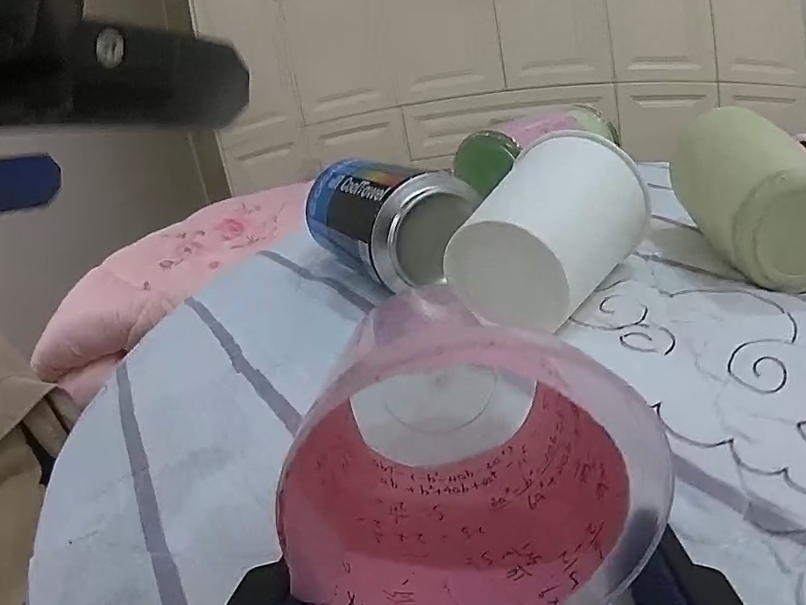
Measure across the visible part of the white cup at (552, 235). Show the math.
Physical size: about 5.6 cm
Endpoints: (498, 184), (600, 281)
Apparent size = sqrt((600 - 498)^2 + (281 - 184)^2) = 141 px
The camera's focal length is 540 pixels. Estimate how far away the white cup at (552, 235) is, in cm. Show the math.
Distance from the camera = focal length * physical size / apparent size = 540 * 5.6 / 141 = 21.4 cm
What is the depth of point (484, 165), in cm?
32.5
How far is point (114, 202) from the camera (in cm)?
229.4
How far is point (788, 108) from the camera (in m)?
1.628
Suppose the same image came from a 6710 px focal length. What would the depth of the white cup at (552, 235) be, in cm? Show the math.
Distance from the camera = focal length * physical size / apparent size = 6710 * 5.6 / 141 = 266.5 cm
